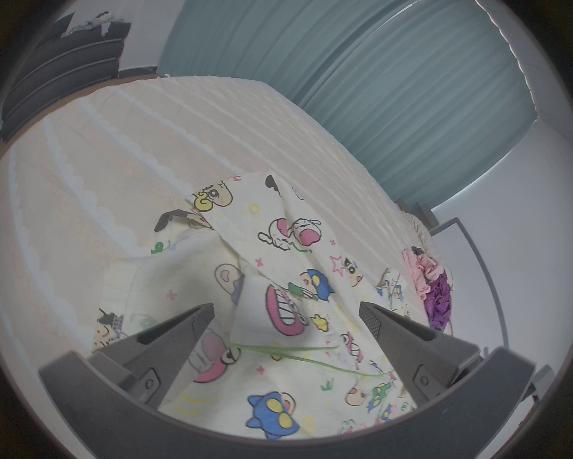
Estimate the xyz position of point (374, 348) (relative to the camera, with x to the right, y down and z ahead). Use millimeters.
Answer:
(130, 174, 171)

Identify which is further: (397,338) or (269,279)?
(269,279)

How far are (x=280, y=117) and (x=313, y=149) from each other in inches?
6.41

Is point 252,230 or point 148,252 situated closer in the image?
point 148,252

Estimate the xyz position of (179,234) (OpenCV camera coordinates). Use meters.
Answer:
(-0.090, 0.004, 0.116)

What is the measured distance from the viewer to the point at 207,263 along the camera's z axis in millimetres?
116

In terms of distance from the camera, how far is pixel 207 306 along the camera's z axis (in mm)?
85

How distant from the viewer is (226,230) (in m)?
0.135

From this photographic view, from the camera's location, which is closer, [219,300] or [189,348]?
[189,348]

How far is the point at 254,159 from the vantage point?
0.785ft

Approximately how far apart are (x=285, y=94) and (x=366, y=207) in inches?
46.33

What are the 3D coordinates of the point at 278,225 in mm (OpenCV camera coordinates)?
(-8, -4, 166)

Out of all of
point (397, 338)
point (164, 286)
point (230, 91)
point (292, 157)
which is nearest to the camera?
point (397, 338)

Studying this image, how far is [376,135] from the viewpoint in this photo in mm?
1064

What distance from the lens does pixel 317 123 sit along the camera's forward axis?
811 millimetres

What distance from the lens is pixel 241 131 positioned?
266 millimetres

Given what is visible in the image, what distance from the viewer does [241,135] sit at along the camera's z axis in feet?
0.840

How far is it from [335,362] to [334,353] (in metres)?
0.010

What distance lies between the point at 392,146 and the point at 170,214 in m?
1.582

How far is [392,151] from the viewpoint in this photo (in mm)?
1111

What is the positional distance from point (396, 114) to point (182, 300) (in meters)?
1.587

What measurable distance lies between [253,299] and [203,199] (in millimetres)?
100

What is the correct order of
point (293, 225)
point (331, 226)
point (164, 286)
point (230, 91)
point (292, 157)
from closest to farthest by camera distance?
point (164, 286) < point (293, 225) < point (331, 226) < point (292, 157) < point (230, 91)
